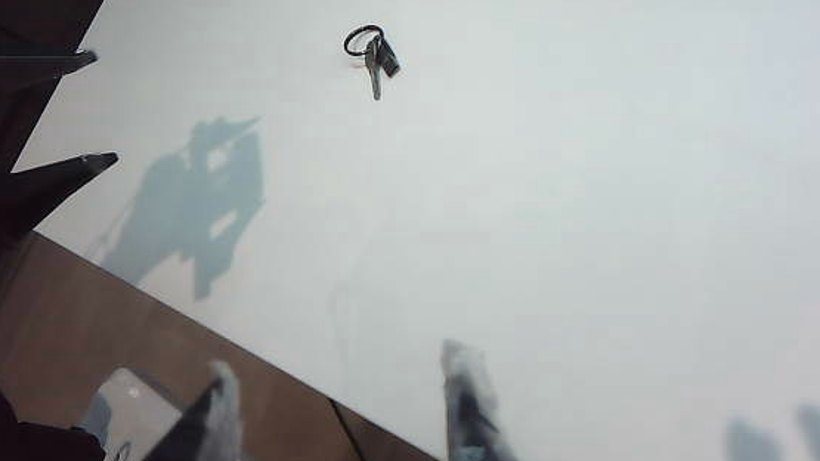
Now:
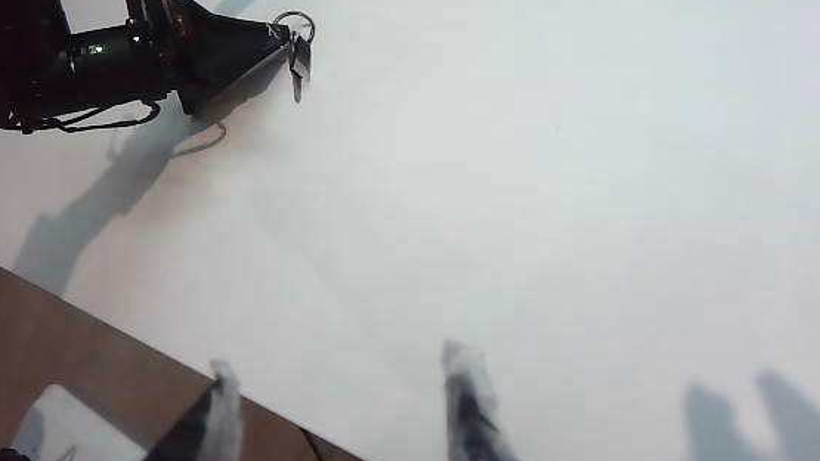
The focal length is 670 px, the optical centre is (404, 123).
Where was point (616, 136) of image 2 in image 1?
[694, 143]
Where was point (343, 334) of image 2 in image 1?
[408, 330]
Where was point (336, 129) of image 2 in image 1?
[404, 129]
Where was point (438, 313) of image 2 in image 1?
[505, 313]
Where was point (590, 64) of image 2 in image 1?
[667, 70]
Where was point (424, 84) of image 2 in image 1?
[495, 88]
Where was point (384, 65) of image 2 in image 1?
[454, 68]
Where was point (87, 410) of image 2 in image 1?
[153, 393]
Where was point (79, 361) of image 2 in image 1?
[133, 352]
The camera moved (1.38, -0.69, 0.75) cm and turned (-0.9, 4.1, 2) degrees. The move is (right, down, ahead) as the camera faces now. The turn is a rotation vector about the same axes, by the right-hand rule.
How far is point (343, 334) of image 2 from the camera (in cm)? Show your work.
In image 1: (408, 330)
Lens distortion: small
Without the rotation = (408, 330) rotated by (0.9, -4.1, -2) degrees = (367, 319)
Shift in x = 367 - 343 = 24 px
Pixels from centre = 367 - 404 = -37 px
Depth = (focal length * move right - pixels from centre * move ahead) / shift = (670 * 1.38 - (-37) * 0.75) / 24 = (924.6 - (-27.75)) / 24 = 952.35 / 24 = 39.7 cm
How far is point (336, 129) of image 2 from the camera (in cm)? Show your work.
In image 1: (404, 129)
Lens distortion: small
Without the rotation = (404, 129) rotated by (0.9, -4.1, -2) degrees = (356, 119)
Shift in x = 356 - 336 = 20 px
Pixels from centre = 356 - 404 = -48 px
Depth = (focal length * move right - pixels from centre * move ahead) / shift = (670 * 1.38 - (-48) * 0.75) / 20 = (924.6 - (-36)) / 20 = 960.6 / 20 = 48.0 cm
